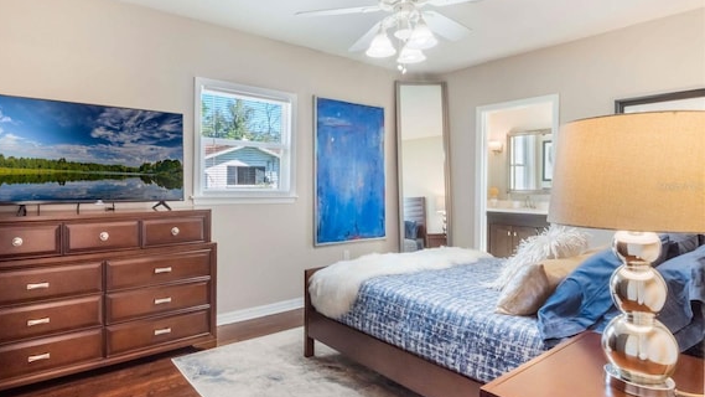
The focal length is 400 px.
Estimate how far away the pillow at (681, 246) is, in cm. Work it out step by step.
Edge pixels: (661, 244), (704, 244)
Actual size ≈ 18.4 cm
Apparent size = 704 - 661 = 43 px
Depth = focal length * actual size / apparent size = 400 * 18.4 / 43 = 171.2 cm
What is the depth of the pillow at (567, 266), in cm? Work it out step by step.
Edge pixels: (541, 265), (604, 249)
Actual size ≈ 31.7 cm
Apparent size = sqrt((604 - 541)^2 + (265 - 249)^2) = 65 px
Depth = focal length * actual size / apparent size = 400 * 31.7 / 65 = 195.1 cm
